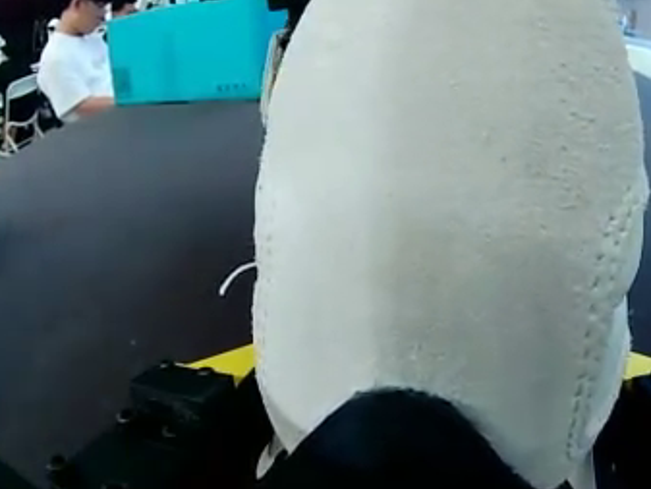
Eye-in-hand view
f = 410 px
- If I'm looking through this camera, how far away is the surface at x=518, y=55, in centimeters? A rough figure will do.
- Approximately 5 cm.
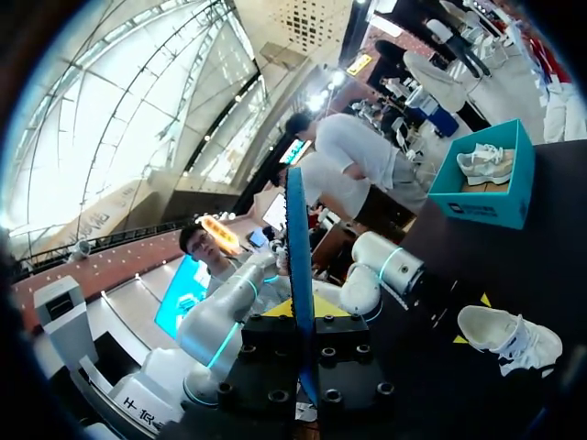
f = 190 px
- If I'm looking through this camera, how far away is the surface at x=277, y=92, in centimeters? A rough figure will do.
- Approximately 523 cm.
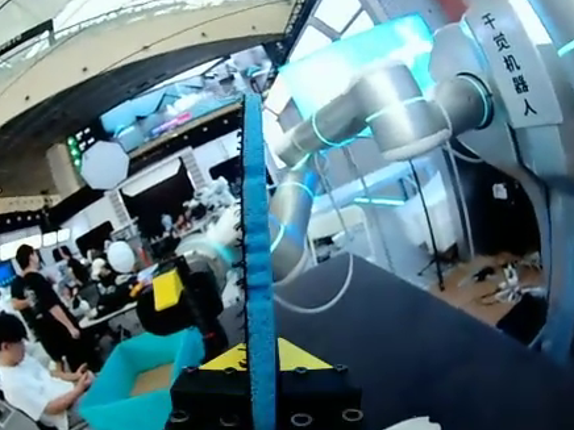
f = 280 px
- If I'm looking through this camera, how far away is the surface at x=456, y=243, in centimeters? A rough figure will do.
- Approximately 199 cm.
